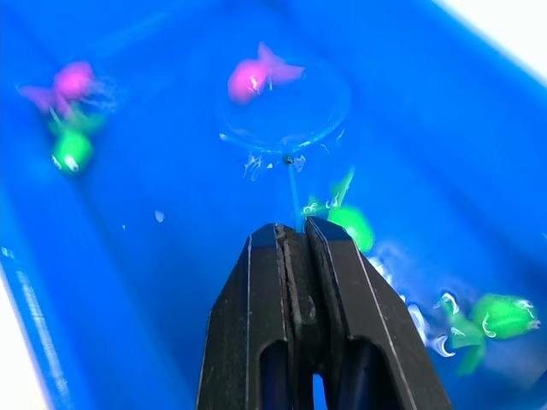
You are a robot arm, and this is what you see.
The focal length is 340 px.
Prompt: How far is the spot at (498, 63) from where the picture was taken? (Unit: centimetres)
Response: 12 cm

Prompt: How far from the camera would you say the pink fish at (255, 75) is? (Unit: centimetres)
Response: 19 cm

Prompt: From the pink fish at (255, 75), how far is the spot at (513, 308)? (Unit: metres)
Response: 0.17 m

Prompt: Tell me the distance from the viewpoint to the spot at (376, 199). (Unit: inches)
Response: 6 in

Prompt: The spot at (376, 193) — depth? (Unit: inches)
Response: 6 in

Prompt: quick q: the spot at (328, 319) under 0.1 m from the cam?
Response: yes

